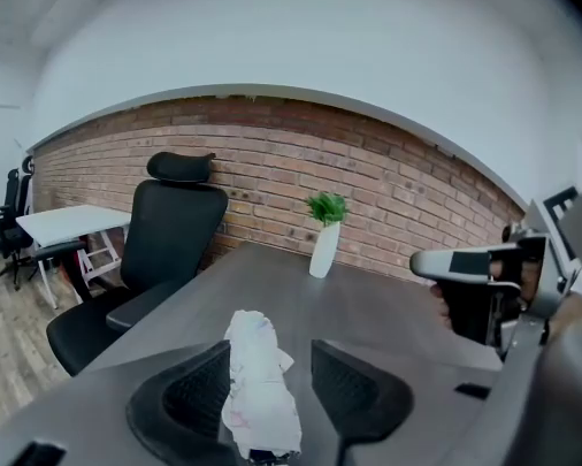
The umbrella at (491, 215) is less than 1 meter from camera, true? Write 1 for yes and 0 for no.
umbrella not found
Depth of the red-brick wall at (247, 157) from the viewer in m? Digits only.
0.768
i need the depth for the dark grey table at (392, 306)
Use m. Digits only.
0.515
